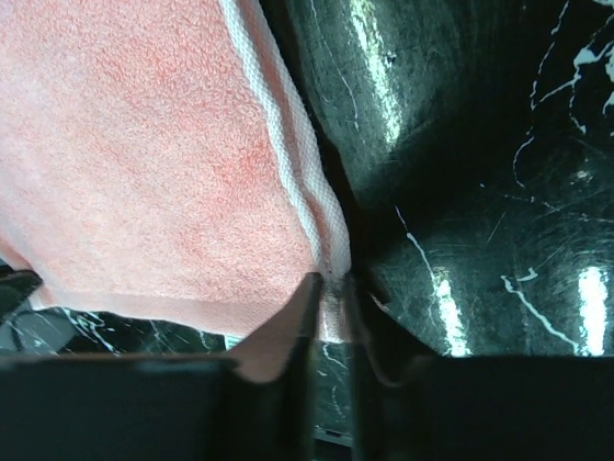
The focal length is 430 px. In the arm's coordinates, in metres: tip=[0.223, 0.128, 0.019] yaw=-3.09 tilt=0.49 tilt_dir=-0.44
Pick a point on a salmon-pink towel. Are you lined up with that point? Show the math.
Salmon-pink towel: at (152, 179)
Going straight down, the gripper lands at: (331, 283)
Gap right in the image ≈ -0.073 m
Gap up in the image ≈ 0.025 m
Image right, in the arm's axes = (cos(yaw), sin(yaw)) = (cos(-3.09), sin(-3.09)) = (-0.999, -0.052)
Image up, in the arm's axes = (-sin(yaw), cos(yaw)) = (0.052, -0.999)
Move = gap right × image right + gap up × image up = -0.073 × (-0.999, -0.052) + 0.025 × (0.052, -0.999) = (0.074, -0.021) m
New position = tip + move = (0.223, 0.128) + (0.074, -0.021) = (0.297, 0.107) m
Length of the move = √(0.074² + (-0.021)²) = 0.077 m
Lined up (within 0.02 m)? 0.077 ≥ 0.02, so no
